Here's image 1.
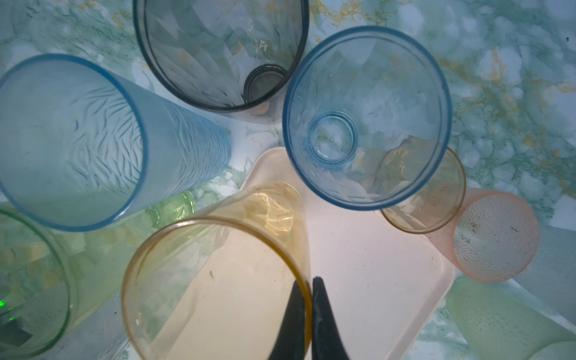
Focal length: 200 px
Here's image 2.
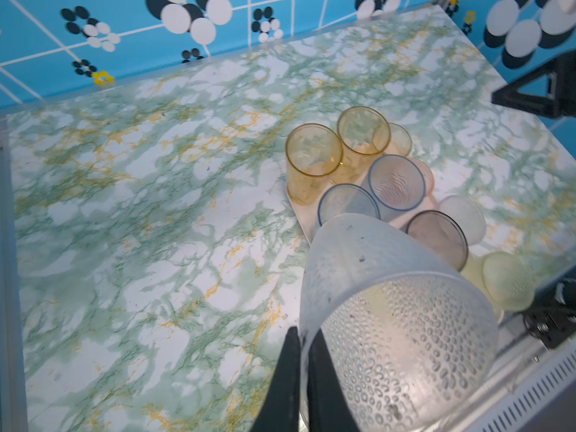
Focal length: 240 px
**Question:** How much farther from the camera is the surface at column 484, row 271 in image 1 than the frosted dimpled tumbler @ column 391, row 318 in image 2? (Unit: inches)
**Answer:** 1.5 in.

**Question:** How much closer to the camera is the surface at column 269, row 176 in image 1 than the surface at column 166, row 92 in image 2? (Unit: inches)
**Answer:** 11.6 in.

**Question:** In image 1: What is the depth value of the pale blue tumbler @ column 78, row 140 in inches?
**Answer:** Around 5.4 in.

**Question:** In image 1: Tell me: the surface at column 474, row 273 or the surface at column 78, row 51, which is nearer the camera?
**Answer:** The surface at column 474, row 273.

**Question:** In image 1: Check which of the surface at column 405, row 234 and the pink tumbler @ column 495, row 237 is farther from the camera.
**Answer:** The surface at column 405, row 234.

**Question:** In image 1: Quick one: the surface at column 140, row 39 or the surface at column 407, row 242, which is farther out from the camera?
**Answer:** The surface at column 407, row 242.

